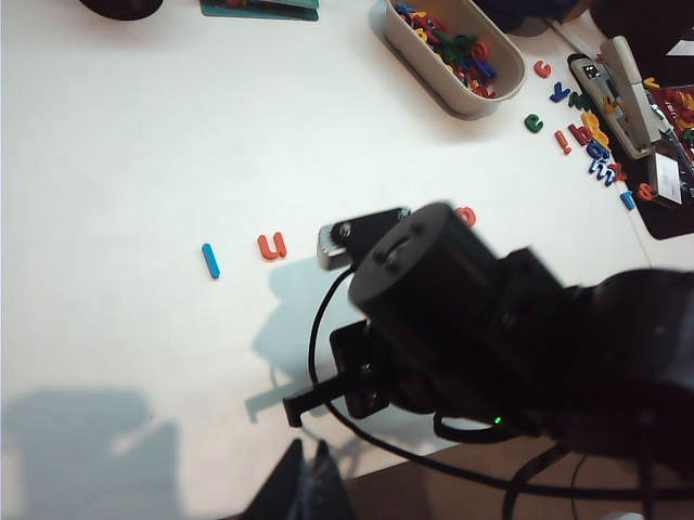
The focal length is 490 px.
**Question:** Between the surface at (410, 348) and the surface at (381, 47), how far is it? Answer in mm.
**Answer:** 475 mm

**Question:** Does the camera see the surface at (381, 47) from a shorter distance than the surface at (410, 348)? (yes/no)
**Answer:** No

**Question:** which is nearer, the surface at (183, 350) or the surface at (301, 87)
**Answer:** The surface at (183, 350)

